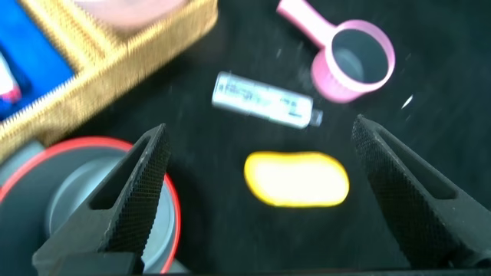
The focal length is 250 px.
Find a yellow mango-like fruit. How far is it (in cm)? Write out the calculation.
Position in the image: (294, 179)
Opposite edges: (245, 179), (347, 179)
Size in the image = 347 − 245 = 102 px
True size ≈ 11.4 cm
Distance from the camera = focal length × true size ÷ size in the image = 250 × 11.4 ÷ 102 = 27.9 cm
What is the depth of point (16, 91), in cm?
22.2
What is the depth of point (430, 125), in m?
0.360
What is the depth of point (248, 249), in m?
0.280
